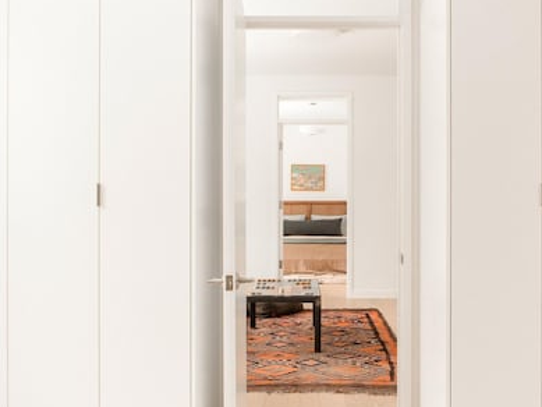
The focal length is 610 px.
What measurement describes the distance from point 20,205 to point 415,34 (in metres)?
1.94

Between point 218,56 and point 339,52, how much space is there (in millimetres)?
2991

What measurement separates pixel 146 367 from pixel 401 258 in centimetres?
129

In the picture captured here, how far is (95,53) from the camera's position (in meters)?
2.45

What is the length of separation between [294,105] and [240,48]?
7512 millimetres

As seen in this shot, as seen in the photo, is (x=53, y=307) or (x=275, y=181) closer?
(x=53, y=307)

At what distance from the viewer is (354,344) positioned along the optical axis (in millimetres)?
4674

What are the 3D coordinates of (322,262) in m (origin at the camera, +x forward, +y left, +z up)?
(8.79, -0.74, -0.85)

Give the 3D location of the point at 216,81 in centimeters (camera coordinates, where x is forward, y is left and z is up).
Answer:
(289, 25, 57)

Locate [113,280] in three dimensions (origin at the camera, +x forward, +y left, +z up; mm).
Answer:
(2469, 618, -305)

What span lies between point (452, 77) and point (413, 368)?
143cm

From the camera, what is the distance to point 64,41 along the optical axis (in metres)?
2.47

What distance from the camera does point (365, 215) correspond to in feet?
22.4

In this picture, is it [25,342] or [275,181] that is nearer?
[25,342]

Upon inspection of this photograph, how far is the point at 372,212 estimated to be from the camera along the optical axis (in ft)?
22.5

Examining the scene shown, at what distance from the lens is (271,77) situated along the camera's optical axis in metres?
6.87

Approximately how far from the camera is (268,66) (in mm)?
6406

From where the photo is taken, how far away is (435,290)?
2560mm

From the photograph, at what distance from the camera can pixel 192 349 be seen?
2452 millimetres

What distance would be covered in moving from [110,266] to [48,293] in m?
0.27

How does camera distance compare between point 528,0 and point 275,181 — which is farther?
point 275,181
